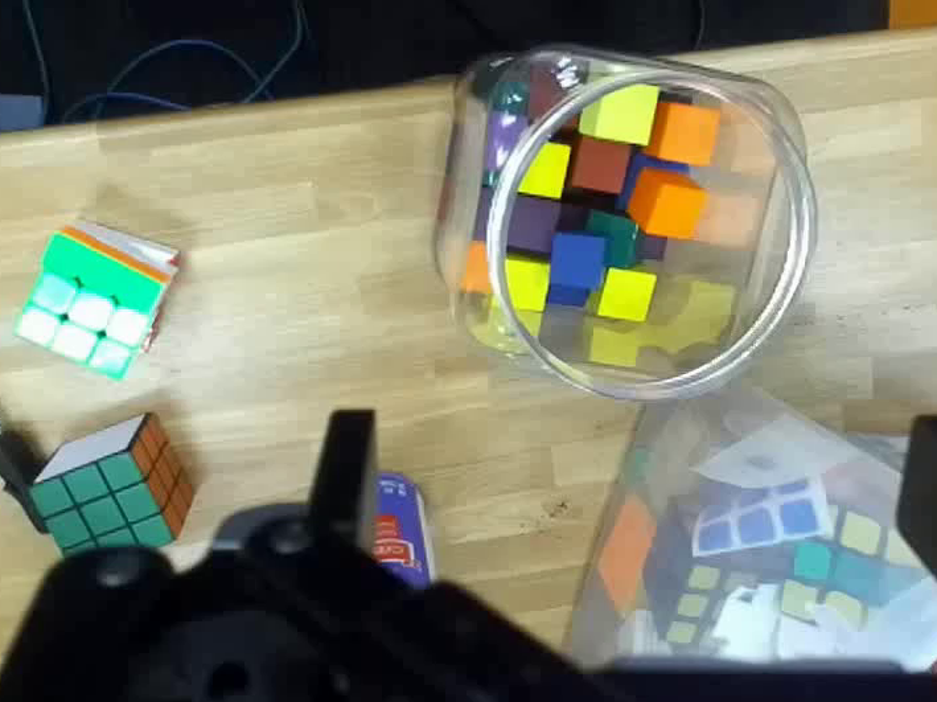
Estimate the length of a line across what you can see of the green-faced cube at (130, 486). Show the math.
Physical size ≈ 7.1 cm
Edges: (47, 526), (179, 463)
Size in the image = √((179 − 47)² + (526 − 463)²) = 146 px
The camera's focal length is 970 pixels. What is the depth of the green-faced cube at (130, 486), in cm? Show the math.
Distance from the camera = focal length × physical size / size in the image = 970 × 7.1 / 146 = 47.2 cm
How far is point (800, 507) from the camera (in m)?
0.44
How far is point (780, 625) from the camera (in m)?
0.41
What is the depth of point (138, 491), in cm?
48.5
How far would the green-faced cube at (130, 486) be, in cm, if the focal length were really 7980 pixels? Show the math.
Distance from the camera = focal length × physical size / size in the image = 7980 × 7.1 / 146 = 388.1 cm
